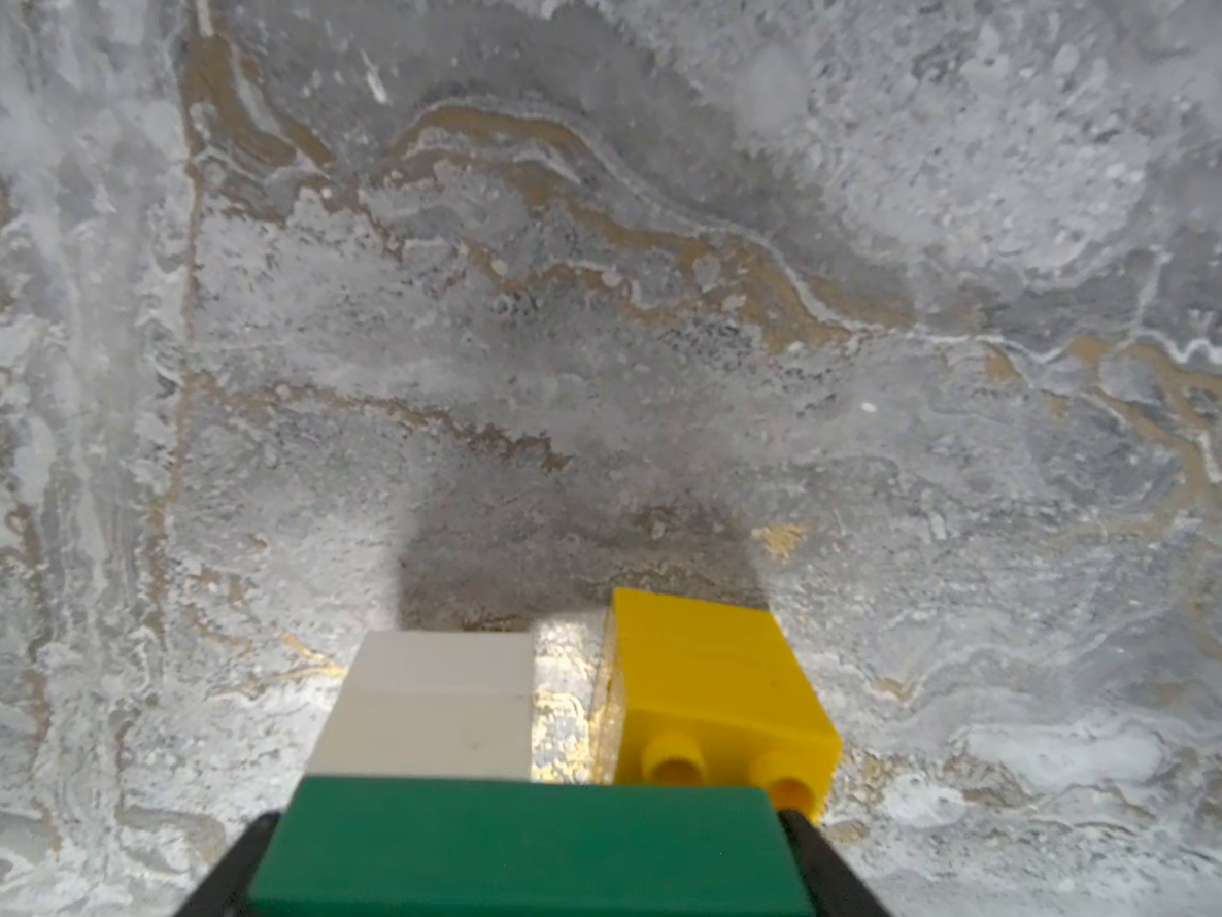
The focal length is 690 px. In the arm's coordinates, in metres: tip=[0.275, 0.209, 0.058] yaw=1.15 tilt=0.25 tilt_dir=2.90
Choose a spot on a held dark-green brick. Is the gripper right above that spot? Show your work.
Held dark-green brick: pixel (528, 885)
Where the gripper would land: (539, 855)
Error right in the picture ≈ -0.001 m
Error up in the picture ≈ 0.014 m (measured parallel to the ground, though from here the point appears below the landing spot)
Picture right, in the arm's axes = (cos(yaw), sin(yaw)) = (cos(1.15), sin(1.15)) = (0.408, 0.913)
Picture up, in the arm's axes = (-sin(yaw), cos(yaw)) = (-0.913, 0.408)
Move = error right × picture right + error up × picture up = -0.001 × (0.408, 0.913) + 0.014 × (-0.913, 0.408) = (-0.013, 0.005) m
New position = tip + move = (0.275, 0.209) + (-0.013, 0.005) = (0.262, 0.214) m
Distance to move = √((-0.013)² + 0.005²) = 0.014 m
Lined up (within 0.02 m)? 0.014 < 0.02, so yes
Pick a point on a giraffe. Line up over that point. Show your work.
Giraffe: pixel (495, 819)
Where the gripper would land: (539, 855)
Error right in the picture ≈ -0.005 m
Error up in the picture ≈ 0.015 m
Picture right, in the arm's axes = (cos(yaw), sin(yaw)) = (cos(1.15), sin(1.15)) = (0.408, 0.913)
Picture up, in the arm's axes = (-sin(yaw), cos(yaw)) = (-0.913, 0.408)
Move = error right × picture right + error up × picture up = -0.005 × (0.408, 0.913) + 0.015 × (-0.913, 0.408) = (-0.016, 0.002) m
New position = tip + move = (0.275, 0.209) + (-0.016, 0.002) = (0.259, 0.211) m
Distance to move = √((-0.016)² + 0.002²) = 0.016 m
Lined up to begin with (within 0.02 m)? 0.016 < 0.02, so yes
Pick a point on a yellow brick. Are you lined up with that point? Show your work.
Yellow brick: pixel (712, 692)
Where the gripper would land: (539, 855)
Error right in the picture ≈ 0.025 m
Error up in the picture ≈ 0.015 m
Picture right, in the arm's axes = (cos(yaw), sin(yaw)) = (cos(1.15), sin(1.15)) = (0.408, 0.913)
Picture up, in the arm's axes = (-sin(yaw), cos(yaw)) = (-0.913, 0.408)
Move = error right × picture right + error up × picture up = 0.025 × (0.408, 0.913) + 0.015 × (-0.913, 0.408) = (-0.003, 0.029) m
New position = tip + move = (0.275, 0.209) + (-0.003, 0.029) = (0.272, 0.238) m
Distance to move = √((-0.003)² + 0.029²) = 0.029 m
Lined up (within 0.02 m)? 0.029 ≥ 0.02, so no
